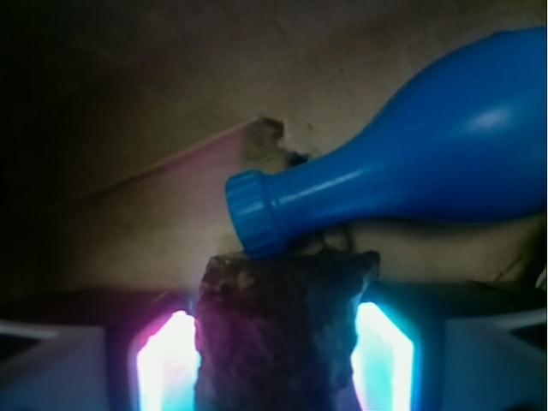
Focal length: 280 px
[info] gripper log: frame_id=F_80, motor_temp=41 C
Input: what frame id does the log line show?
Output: the frame id is F_80.
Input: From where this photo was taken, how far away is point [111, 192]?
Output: approx. 6.7cm
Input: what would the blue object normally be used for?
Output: holding liquid, like a bottle
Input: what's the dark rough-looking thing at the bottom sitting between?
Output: two brightly glowing gripper fingers
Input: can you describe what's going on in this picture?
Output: a shiny blue bottle-shaped object lies on its side on a brownish, worn-looking surface. at the bottom, a dark, rough-textured object sits between gripper fingers that glow pink, white and cyan. the rest of the scene is dim, especially toward the left.
